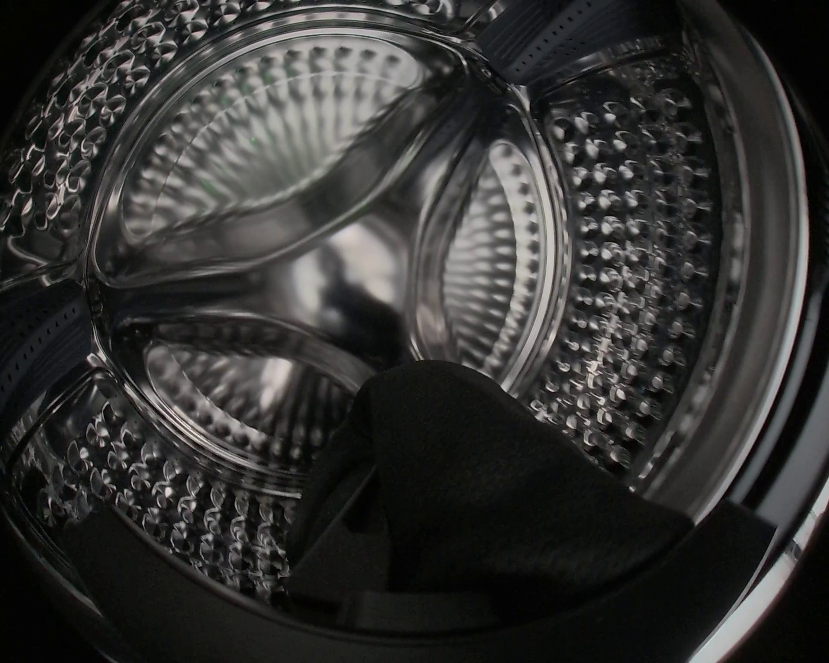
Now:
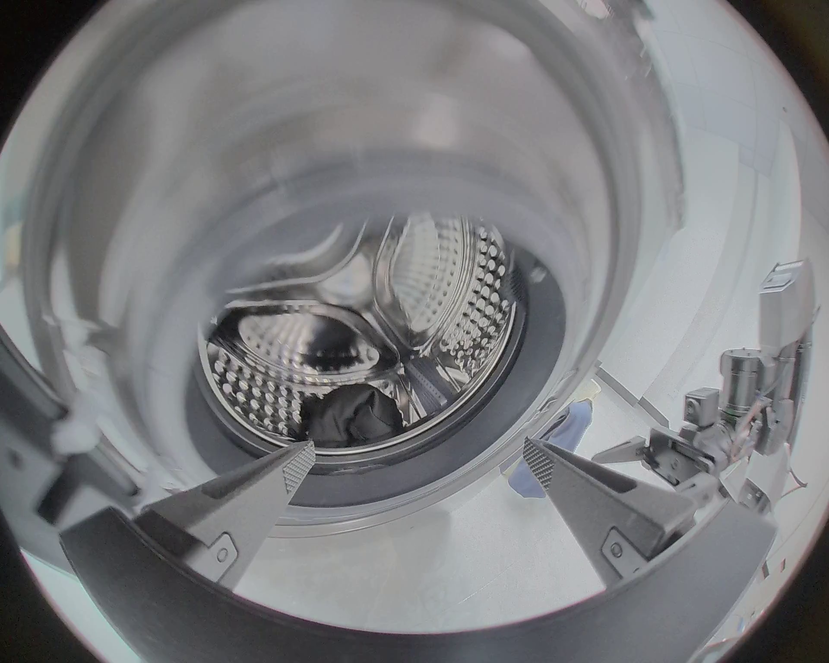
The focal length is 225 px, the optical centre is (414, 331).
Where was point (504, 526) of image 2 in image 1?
out of view
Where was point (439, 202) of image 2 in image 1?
moved
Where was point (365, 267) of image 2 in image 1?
[392, 248]
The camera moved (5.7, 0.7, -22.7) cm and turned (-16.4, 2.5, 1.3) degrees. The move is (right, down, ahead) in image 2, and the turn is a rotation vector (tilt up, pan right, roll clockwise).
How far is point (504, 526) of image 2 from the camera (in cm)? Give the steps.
Match in image 1: out of view, so can't triangulate
Estimated depth ≈ 48.7 cm
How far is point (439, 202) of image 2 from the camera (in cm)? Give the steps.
Match in image 1: it moved, so can't triangulate
Estimated depth ≈ 6.8 cm
